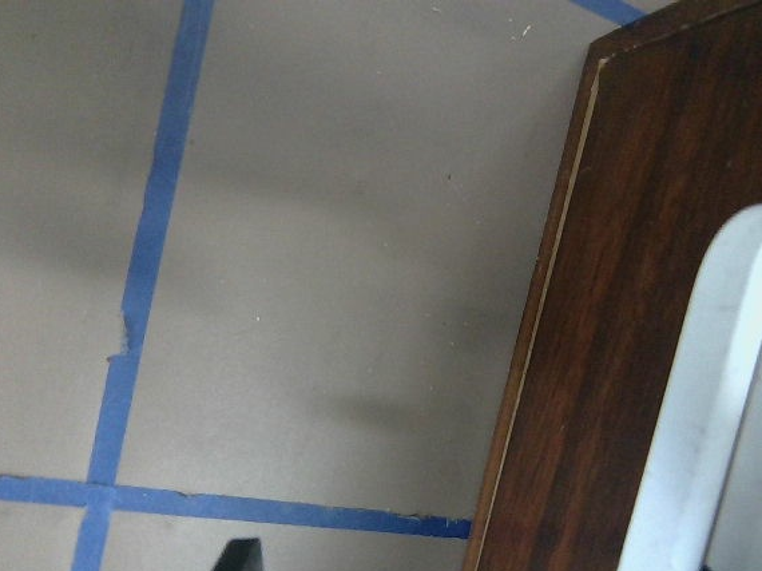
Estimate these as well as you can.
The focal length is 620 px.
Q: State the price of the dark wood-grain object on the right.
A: Can't tell from the photo
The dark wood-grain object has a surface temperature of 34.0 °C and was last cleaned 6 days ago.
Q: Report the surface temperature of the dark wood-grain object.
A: Its surface temperature is 34.0 °C.
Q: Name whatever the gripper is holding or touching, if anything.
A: Nothing that can be seen
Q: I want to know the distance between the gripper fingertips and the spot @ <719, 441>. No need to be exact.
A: 0.08m in a straight line.
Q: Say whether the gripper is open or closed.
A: It can't be determined, because too little of the gripper is in view.
